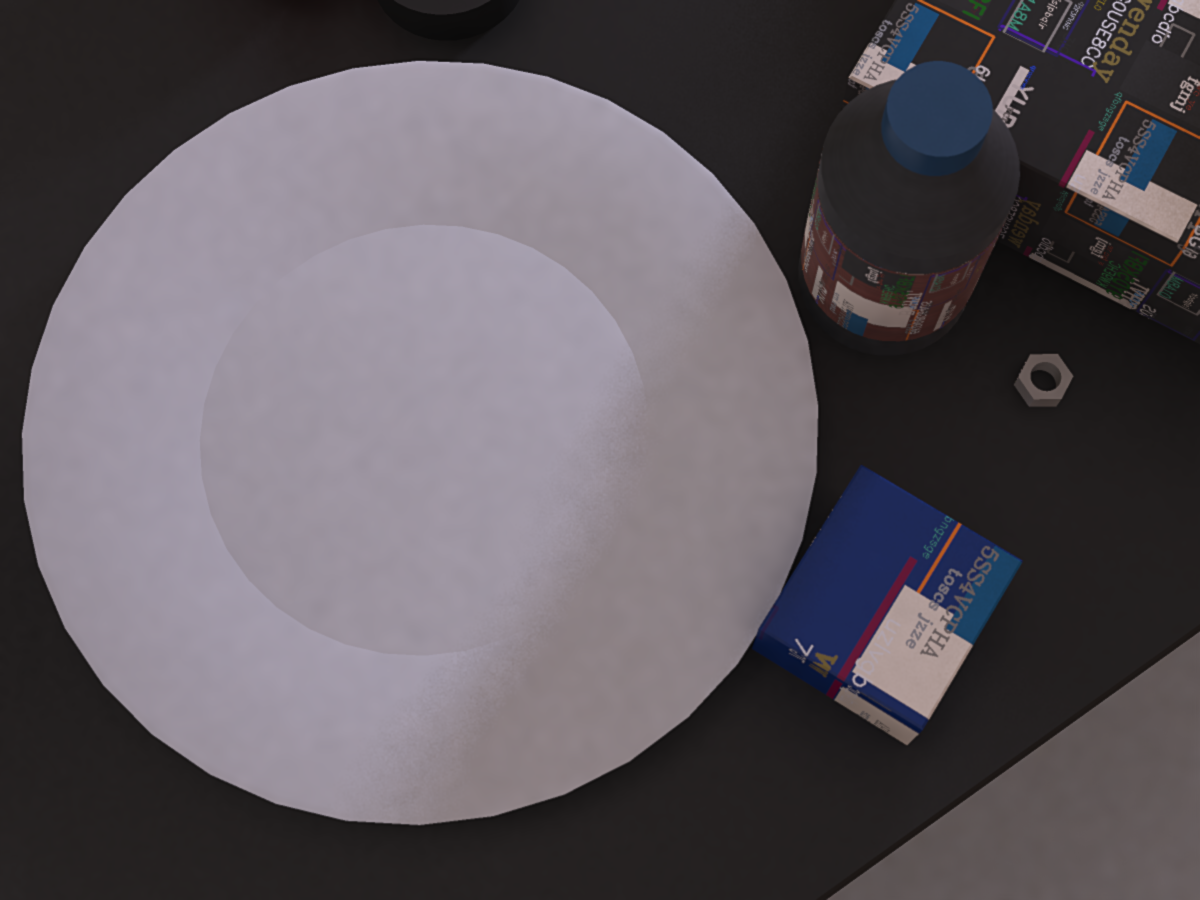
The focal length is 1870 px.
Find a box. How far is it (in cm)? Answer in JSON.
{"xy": [885, 605], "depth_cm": 58.5}
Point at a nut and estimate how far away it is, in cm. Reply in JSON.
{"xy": [1049, 366], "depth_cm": 63.9}
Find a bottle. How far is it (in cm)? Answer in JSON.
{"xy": [906, 209], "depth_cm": 55.2}
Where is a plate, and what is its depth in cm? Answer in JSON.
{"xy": [420, 442], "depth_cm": 63.7}
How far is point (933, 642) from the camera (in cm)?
58.1
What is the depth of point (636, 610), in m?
0.614
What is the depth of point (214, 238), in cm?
65.2
